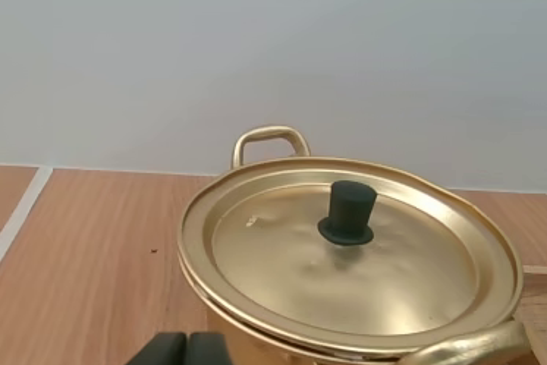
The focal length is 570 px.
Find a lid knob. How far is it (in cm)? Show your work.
Location: (352, 198)
Edge pixels: (344, 245), (349, 181)
Size in pixels = √((349 − 344)² + (245 − 181)²) = 64 px
Real size ≈ 3.2 cm
Depth = focal length × real size / size in pixels = 570 × 3.2 / 64 = 28.5 cm
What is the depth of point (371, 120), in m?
0.472
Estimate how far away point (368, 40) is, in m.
0.436
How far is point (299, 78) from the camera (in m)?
0.452
